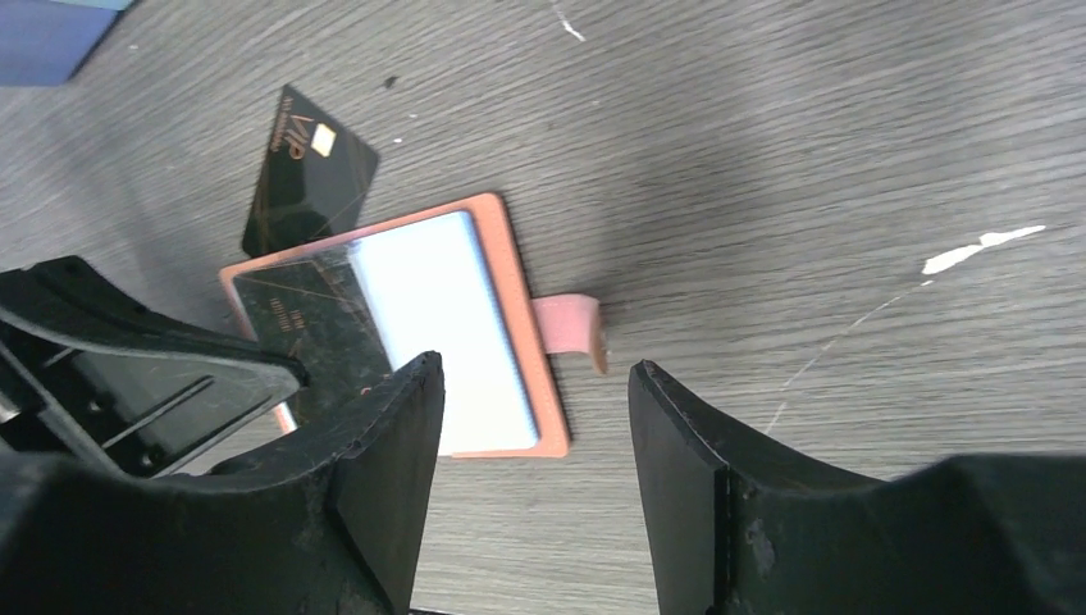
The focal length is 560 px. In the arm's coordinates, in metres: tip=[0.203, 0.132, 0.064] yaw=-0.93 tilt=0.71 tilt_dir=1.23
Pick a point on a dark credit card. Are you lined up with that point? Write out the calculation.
Dark credit card: at (318, 169)
Spot straight below the gripper: (603, 315)
Error right in the image: about -0.124 m
Error up in the image: about 0.046 m
Image right, in the arm's axes = (cos(yaw), sin(yaw)) = (cos(-0.93), sin(-0.93)) = (0.598, -0.802)
Image up, in the arm's axes = (-sin(yaw), cos(yaw)) = (0.802, 0.598)
Move = error right * image right + error up * image up = -0.124 * (0.598, -0.802) + 0.046 * (0.802, 0.598) = (-0.037, 0.127) m
Target = tip + move = (0.203, 0.132) + (-0.037, 0.127) = (0.166, 0.259) m
Distance to move = sqrt((-0.037)^2 + 0.127^2) = 0.132 m
Lined up (within 0.02 m)? 0.132 >= 0.02, so no
